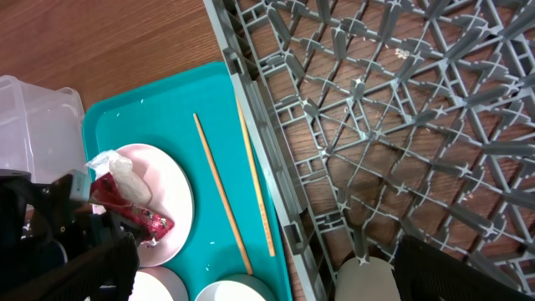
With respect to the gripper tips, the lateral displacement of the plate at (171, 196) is 14.2 centimetres to the left.
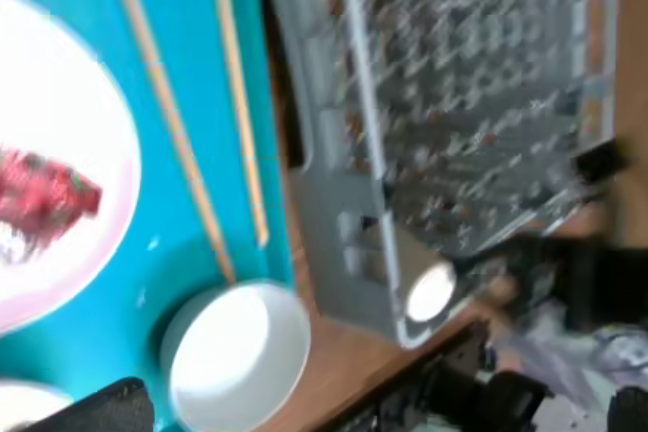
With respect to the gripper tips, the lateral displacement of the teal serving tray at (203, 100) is 13.0 centimetres to the left.
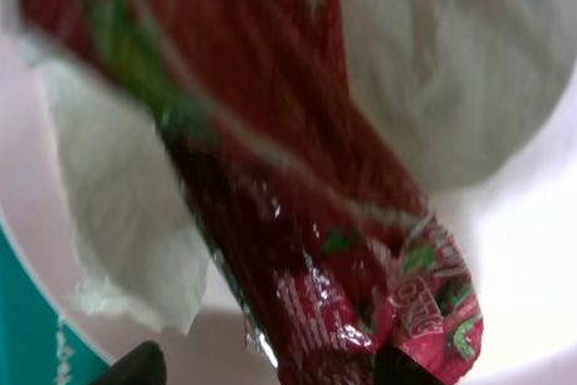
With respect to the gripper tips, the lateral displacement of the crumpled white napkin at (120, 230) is 3.9 centimetres to the left.
